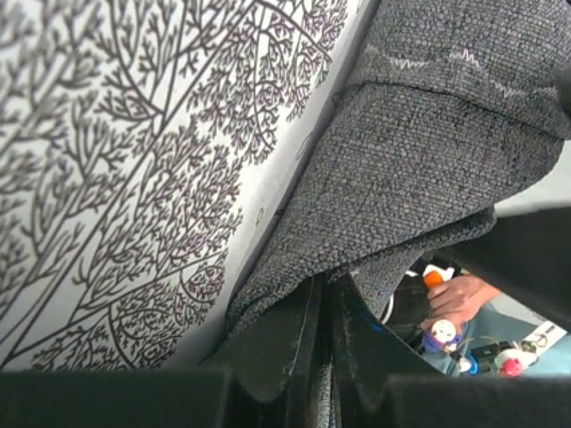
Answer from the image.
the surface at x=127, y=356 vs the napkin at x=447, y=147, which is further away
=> the napkin at x=447, y=147
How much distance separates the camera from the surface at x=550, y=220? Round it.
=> roughly 6 in
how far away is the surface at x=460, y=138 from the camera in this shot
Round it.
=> roughly 4 in
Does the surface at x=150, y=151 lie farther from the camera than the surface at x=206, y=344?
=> no
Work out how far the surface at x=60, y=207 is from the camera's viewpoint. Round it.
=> roughly 2 in
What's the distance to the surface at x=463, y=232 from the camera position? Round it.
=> roughly 5 in
